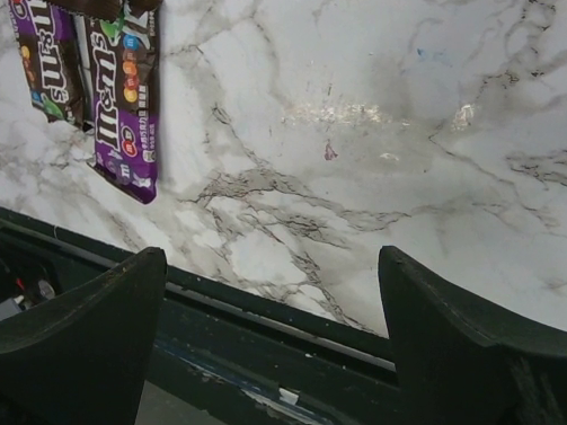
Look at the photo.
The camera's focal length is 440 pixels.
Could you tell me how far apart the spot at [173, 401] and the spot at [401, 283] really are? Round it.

Roughly 0.39 m.

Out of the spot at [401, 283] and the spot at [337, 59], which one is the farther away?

The spot at [337, 59].

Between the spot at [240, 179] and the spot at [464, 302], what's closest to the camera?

The spot at [464, 302].

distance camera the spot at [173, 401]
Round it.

Roughly 0.44 m.

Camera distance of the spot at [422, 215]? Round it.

Roughly 0.21 m.

